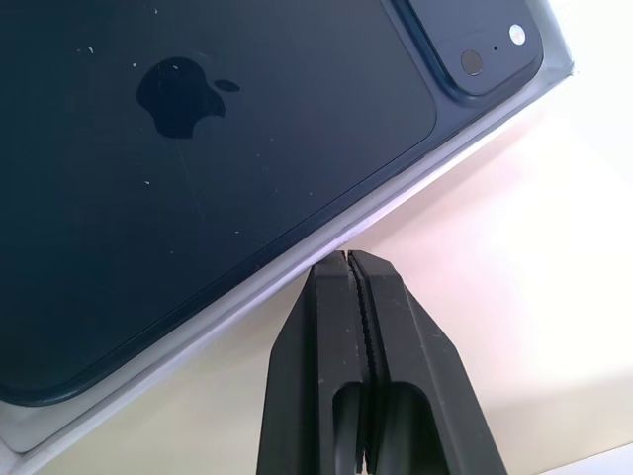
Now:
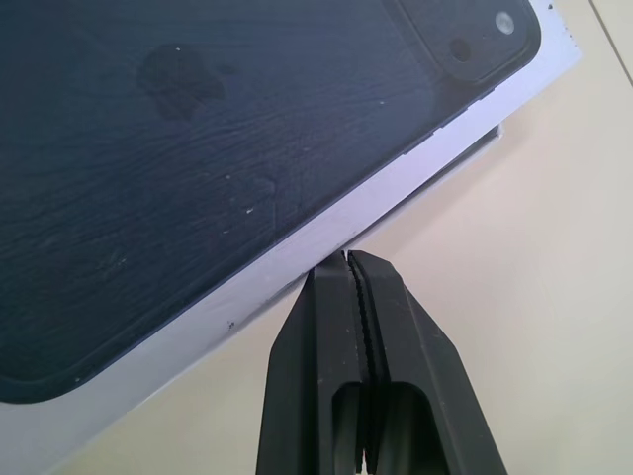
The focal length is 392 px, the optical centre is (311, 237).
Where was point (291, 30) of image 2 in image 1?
out of view
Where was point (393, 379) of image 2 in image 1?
on the gripper
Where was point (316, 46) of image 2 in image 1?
out of view
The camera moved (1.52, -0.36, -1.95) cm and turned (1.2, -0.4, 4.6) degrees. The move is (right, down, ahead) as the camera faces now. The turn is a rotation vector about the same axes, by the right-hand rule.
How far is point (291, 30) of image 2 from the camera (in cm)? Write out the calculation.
In image 1: out of view, so can't triangulate
Depth by eye ≈ 9.5 cm
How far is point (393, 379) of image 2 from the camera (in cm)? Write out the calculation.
In image 1: it moves with the camera, so can't triangulate
Depth by eye ≈ 5.8 cm
